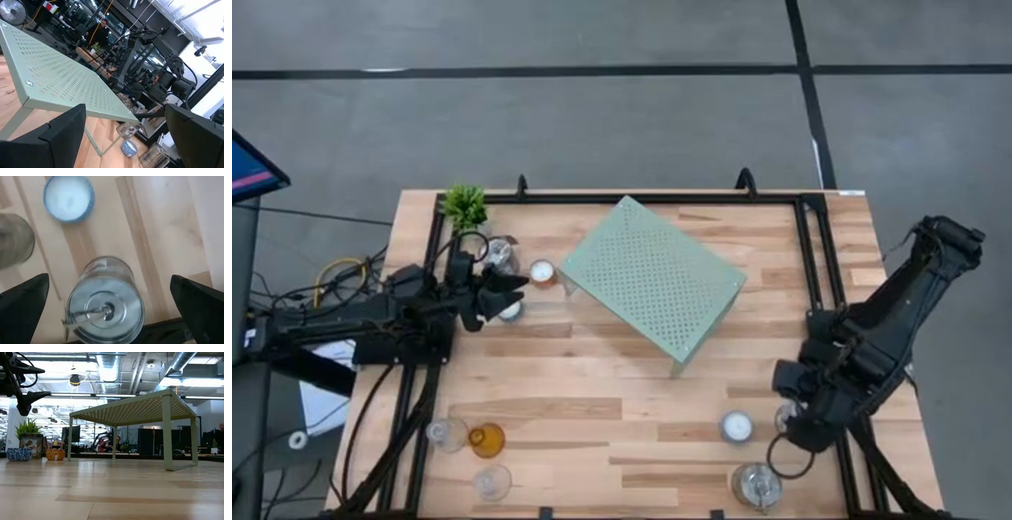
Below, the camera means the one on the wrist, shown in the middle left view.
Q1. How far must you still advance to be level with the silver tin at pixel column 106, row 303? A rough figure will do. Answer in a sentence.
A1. Depth-wise, along the approach, the silver tin at pixel column 106, row 303 lies in front of the fingers by 36 millimeters.

